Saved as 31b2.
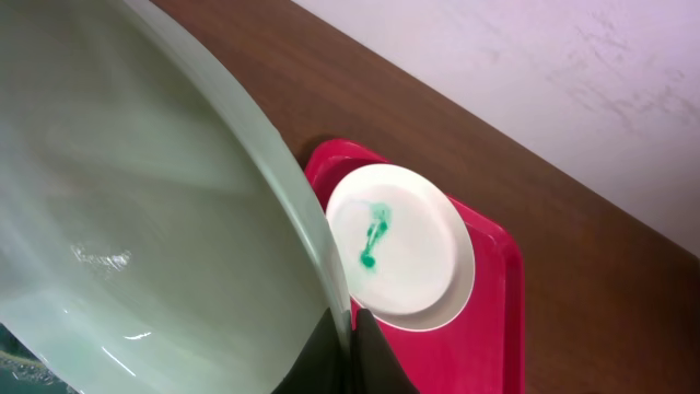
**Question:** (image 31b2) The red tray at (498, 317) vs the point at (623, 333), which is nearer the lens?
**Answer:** The red tray at (498, 317)

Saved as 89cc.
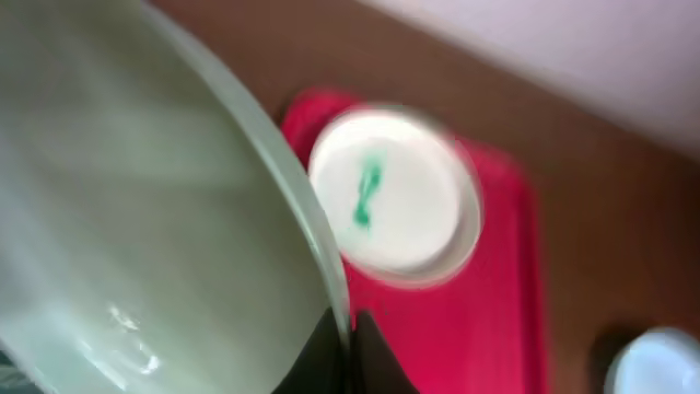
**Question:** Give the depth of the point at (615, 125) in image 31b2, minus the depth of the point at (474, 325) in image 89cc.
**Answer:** 210 millimetres

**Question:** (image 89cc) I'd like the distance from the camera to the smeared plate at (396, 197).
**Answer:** Around 371 millimetres

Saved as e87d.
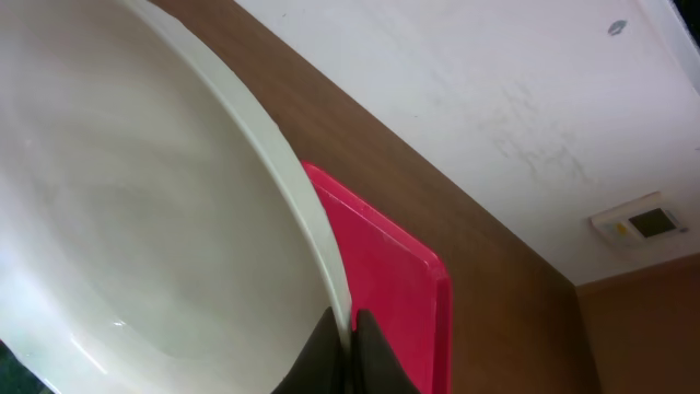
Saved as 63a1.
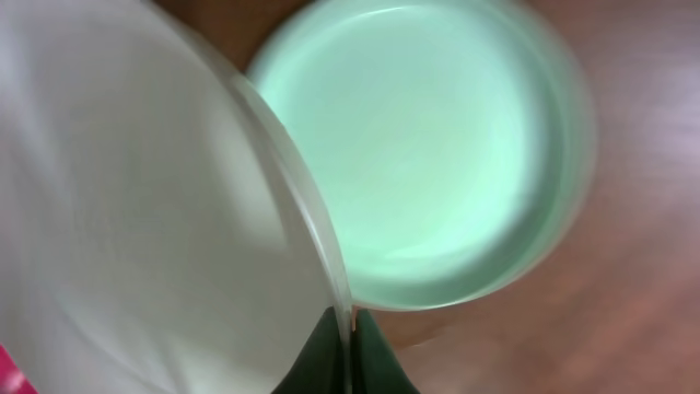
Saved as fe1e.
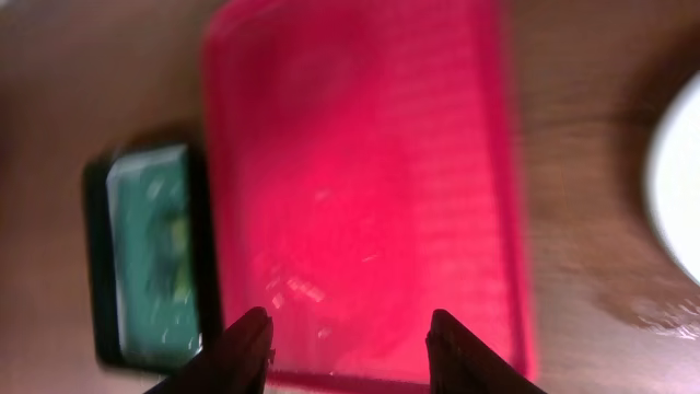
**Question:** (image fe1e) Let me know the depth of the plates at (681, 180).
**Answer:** Around 239 millimetres

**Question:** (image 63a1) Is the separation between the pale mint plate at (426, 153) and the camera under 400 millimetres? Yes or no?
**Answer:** Yes

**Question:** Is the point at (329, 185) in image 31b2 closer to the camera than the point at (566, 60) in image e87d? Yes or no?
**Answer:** Yes

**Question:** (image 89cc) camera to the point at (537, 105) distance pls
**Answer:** Around 537 millimetres

